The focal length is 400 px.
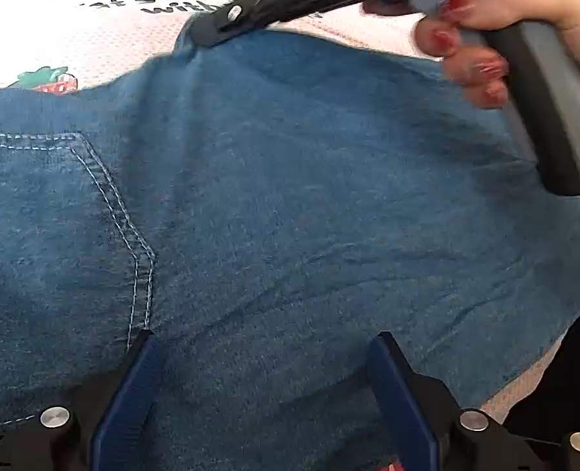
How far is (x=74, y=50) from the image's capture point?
8.45 inches

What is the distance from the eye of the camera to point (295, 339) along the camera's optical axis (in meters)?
0.119

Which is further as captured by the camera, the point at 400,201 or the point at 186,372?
the point at 400,201

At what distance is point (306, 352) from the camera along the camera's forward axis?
0.387 feet

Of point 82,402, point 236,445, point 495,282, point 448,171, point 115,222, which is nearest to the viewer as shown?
point 82,402

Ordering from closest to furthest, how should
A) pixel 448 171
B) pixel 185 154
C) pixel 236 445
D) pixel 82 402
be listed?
pixel 82 402
pixel 236 445
pixel 185 154
pixel 448 171

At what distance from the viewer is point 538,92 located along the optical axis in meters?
0.137

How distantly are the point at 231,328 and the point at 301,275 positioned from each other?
3.1cm

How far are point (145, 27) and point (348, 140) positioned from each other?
0.186 metres

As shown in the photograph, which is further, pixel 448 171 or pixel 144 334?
pixel 448 171

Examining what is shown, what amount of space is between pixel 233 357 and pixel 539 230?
19.1 cm

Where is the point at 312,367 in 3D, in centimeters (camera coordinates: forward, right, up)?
(11.6, 0.7, -4.0)

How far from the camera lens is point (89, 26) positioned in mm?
237

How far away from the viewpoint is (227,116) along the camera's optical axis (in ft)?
0.537

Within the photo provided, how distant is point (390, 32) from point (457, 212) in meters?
0.301

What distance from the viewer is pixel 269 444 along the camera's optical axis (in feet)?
0.328

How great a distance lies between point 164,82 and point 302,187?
7.9 cm

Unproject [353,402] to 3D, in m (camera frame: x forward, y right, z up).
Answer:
(0.114, 0.020, -0.051)

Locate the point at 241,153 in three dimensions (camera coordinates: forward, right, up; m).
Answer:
(0.154, -0.019, 0.032)

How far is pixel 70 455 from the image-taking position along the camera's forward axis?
61 millimetres

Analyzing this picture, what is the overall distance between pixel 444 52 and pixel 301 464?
16.2 cm

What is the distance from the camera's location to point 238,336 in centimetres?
11.4

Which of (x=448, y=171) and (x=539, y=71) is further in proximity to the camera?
(x=448, y=171)
